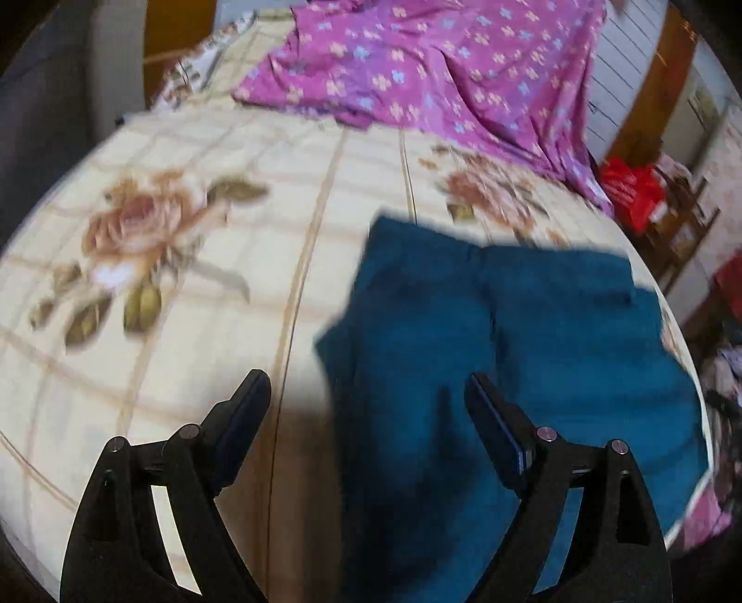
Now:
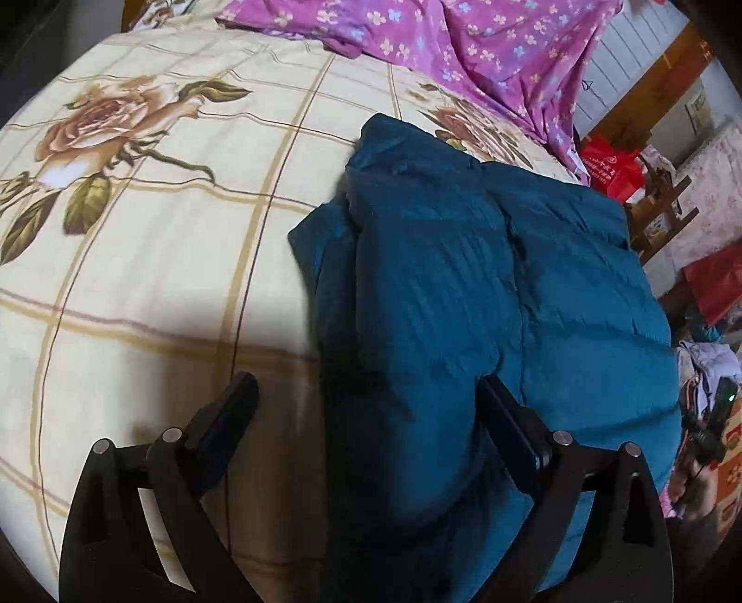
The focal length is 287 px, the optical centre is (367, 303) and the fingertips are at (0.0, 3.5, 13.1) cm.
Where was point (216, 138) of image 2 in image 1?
[246, 247]
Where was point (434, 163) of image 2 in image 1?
[432, 263]
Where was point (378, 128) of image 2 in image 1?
[381, 233]
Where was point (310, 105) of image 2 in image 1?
[327, 199]
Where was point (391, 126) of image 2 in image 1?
[392, 229]
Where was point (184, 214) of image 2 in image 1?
[227, 324]
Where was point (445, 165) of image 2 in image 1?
[443, 263]
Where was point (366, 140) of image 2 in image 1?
[371, 248]
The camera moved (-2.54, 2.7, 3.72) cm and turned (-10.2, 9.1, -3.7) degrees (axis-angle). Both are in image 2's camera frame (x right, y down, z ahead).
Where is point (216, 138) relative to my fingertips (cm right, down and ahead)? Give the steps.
Match in image 1: (246, 247)
Lens distortion: too large to triangulate
Depth by eye ≈ 17.0 cm
Right of the camera ≈ -11.6 cm
Down from the camera ≈ -12.6 cm
Offset = (right, down, depth) - fingertips = (-11.6, -12.6, 17.0) - (0.0, 3.5, 13.1) = (-11.6, -16.1, 3.9) cm
If I closed now, would that point be between the fingertips? no
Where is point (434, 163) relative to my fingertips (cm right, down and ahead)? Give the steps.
Match in image 1: (432, 263)
Lens distortion: too large to triangulate
Depth by eye ≈ 17.2 cm
Right of the camera ≈ 4.5 cm
Down from the camera ≈ -9.4 cm
Offset = (right, down, depth) - fingertips = (4.5, -9.4, 17.2) - (0.0, 3.5, 13.1) = (4.5, -12.9, 4.1) cm
If I closed now, would that point be between the fingertips? no
